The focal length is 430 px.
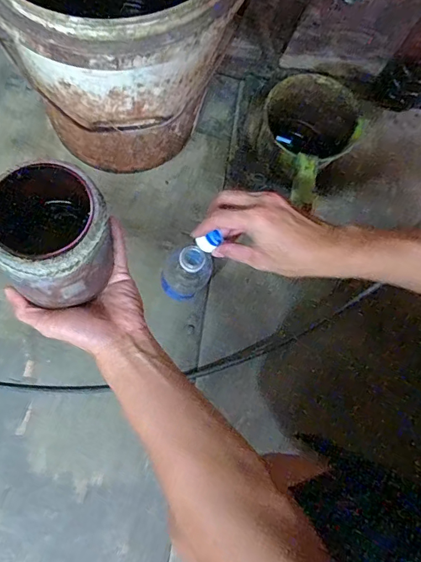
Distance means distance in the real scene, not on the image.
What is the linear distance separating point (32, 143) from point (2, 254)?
19.48 inches

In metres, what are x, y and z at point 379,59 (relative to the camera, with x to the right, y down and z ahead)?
(0.292, -0.398, 0.833)

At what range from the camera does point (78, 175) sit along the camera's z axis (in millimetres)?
344

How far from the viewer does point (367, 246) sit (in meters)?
0.427

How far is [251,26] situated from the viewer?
30.46 inches

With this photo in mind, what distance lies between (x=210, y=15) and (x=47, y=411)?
57.0 centimetres

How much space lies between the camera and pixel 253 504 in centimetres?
33.5

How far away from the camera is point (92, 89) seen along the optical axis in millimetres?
489

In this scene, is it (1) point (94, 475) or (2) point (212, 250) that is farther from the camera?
(1) point (94, 475)

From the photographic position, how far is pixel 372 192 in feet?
2.701

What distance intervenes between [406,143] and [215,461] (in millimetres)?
727

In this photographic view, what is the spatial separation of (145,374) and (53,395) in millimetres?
338

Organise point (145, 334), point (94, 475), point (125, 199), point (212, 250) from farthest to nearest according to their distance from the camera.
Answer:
point (125, 199) → point (94, 475) → point (212, 250) → point (145, 334)

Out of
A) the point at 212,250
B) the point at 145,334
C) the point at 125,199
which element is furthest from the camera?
the point at 125,199

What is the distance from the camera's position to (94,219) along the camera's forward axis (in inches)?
13.28

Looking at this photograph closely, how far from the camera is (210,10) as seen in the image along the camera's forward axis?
422 millimetres

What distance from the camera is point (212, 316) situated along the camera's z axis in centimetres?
72.2

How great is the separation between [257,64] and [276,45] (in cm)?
5.1

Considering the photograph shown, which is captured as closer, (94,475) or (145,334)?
(145,334)

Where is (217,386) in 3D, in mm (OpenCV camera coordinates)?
(5, 163, 686)

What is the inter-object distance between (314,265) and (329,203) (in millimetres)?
378

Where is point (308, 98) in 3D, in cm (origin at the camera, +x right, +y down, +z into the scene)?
(14.0, -27.5, 68.2)
